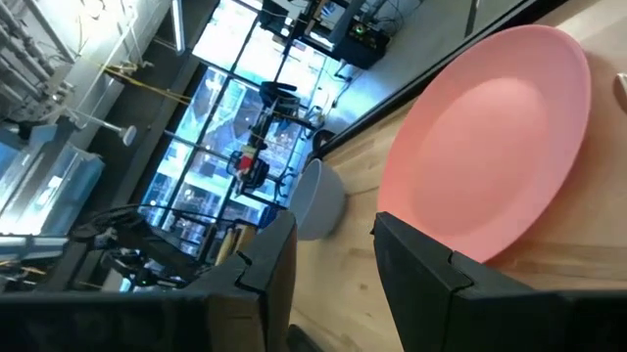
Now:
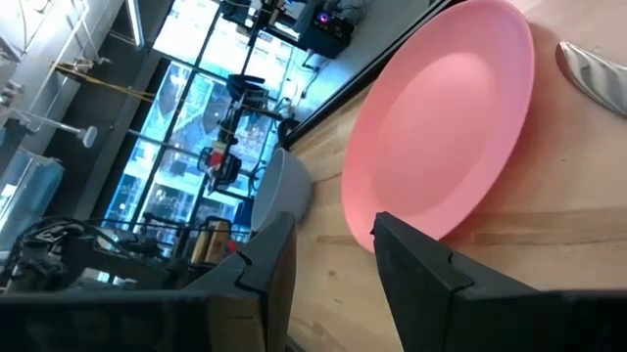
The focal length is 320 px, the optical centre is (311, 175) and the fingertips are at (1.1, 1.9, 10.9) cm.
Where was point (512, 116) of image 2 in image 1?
[566, 146]
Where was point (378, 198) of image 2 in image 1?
[416, 216]
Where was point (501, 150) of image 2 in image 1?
[552, 177]
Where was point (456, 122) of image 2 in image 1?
[502, 146]
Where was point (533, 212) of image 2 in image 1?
[584, 245]
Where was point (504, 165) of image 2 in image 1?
[555, 193]
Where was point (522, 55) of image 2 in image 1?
[577, 85]
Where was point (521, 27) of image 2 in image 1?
[576, 56]
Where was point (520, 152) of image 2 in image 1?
[571, 182]
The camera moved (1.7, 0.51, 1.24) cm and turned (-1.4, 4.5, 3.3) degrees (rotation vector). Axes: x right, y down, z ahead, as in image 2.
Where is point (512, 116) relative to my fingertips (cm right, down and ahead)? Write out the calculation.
Match in image 1: (566, 146)
Lens distortion: small, but the point shifts too little to triangulate reliably
Depth by eye ≈ 21.2 cm
Right of the camera ≈ 13.5 cm
Down from the camera ≈ -3.9 cm
Offset = (right, down, depth) − fingertips = (13.5, -3.9, 21.2) − (1.1, 1.9, 10.9) = (12.4, -5.8, 10.3) cm
Between the fingers? no
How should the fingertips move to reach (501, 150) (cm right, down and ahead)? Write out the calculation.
Match in image 1: (552, 177)
Lens distortion: small, but the point shifts too little to triangulate reliably
Depth by eye ≈ 21.2 cm
Right of the camera = (x − centre x) × depth / focal length = (501 − 311) × 21.2 / 320 = 12.6 cm
Down from the camera = (y − centre y) × depth / focal length = (150 − 175) × 21.2 / 320 = -1.7 cm
Offset = (right, down, depth) − fingertips = (12.6, -1.7, 21.2) − (1.1, 1.9, 10.9) = (11.5, -3.6, 10.3) cm
Between the fingers? no
